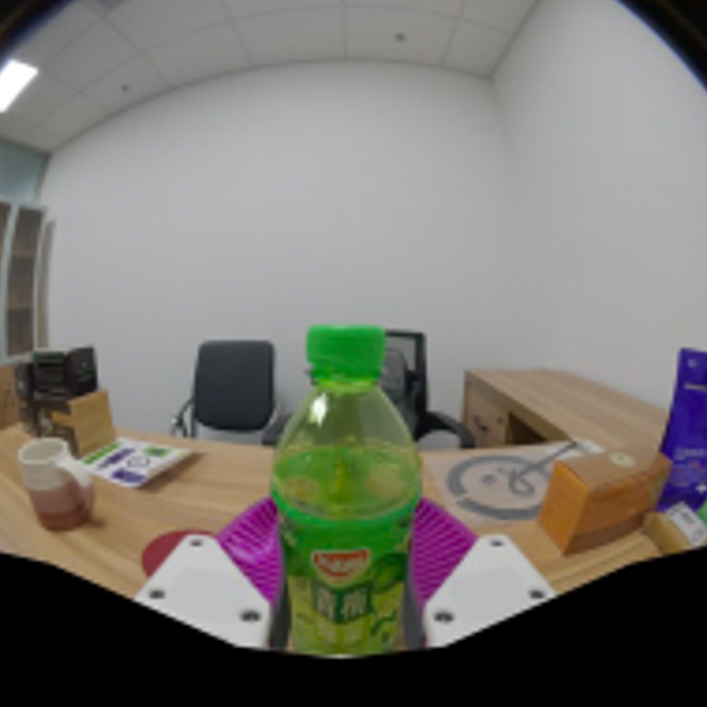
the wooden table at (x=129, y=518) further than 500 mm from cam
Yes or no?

no

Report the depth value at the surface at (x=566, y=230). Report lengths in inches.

about 42.0 in

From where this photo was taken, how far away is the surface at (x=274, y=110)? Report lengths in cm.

about 143.9 cm

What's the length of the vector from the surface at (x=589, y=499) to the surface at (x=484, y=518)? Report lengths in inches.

about 5.0 in

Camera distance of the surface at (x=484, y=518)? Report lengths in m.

about 0.292 m

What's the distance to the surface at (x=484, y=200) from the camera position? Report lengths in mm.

about 1479 mm

